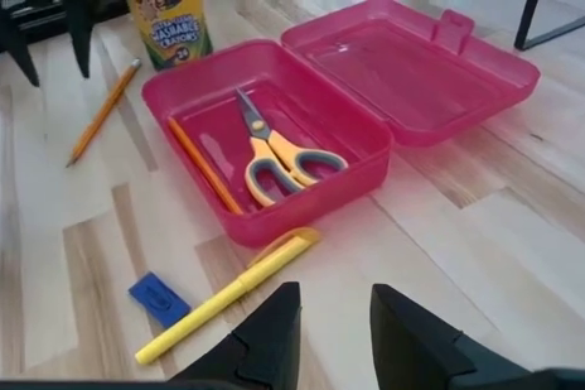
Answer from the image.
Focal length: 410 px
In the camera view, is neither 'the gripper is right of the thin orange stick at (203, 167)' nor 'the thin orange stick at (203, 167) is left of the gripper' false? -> yes
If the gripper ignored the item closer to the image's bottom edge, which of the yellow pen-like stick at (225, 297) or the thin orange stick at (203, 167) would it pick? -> the thin orange stick
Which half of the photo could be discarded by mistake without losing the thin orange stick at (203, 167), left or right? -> right
